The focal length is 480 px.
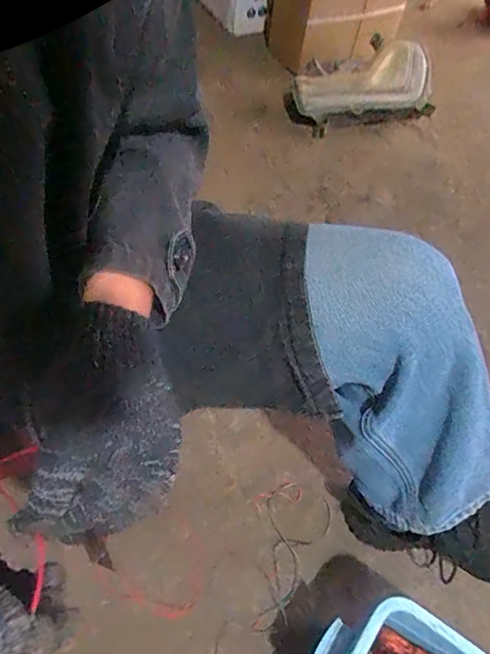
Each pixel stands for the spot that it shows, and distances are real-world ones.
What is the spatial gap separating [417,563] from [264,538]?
229 millimetres

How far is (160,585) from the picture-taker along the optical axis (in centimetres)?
65.5

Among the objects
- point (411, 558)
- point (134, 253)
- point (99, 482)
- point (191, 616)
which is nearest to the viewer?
point (99, 482)

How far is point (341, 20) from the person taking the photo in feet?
4.419

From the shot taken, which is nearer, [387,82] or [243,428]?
[243,428]

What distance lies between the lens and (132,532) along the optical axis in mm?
681

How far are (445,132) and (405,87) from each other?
0.632 ft

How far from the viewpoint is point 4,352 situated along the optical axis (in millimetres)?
258

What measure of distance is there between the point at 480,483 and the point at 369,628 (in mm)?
201

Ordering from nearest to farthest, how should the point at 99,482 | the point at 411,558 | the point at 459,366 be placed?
the point at 99,482, the point at 459,366, the point at 411,558

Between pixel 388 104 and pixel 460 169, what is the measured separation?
29.2cm

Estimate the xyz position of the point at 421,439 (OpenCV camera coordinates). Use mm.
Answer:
(180, 115, 489)

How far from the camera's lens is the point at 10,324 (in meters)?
0.259

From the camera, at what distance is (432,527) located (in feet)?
1.835

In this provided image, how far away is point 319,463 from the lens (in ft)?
2.584

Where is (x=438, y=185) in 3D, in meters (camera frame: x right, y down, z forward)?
(0.562, -0.412, 1.396)

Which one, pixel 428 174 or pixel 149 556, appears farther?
pixel 428 174

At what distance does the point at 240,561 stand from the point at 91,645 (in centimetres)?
21.6

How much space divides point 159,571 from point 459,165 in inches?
52.54

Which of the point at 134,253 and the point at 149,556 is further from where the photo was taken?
the point at 149,556

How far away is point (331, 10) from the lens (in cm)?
132.6

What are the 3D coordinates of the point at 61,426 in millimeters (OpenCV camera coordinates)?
(-99, 54, 259)

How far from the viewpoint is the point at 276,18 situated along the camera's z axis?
4.721 ft
